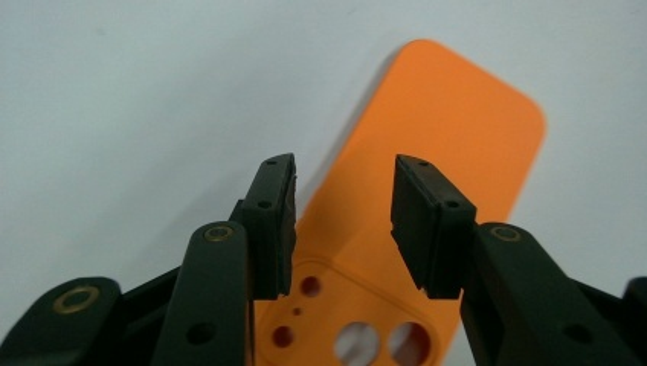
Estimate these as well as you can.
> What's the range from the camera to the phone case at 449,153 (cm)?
14.3
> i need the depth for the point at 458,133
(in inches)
5.7
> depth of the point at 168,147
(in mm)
141
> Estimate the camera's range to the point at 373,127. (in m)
0.140
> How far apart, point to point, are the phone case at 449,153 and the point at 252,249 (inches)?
3.9
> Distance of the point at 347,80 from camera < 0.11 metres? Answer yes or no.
no
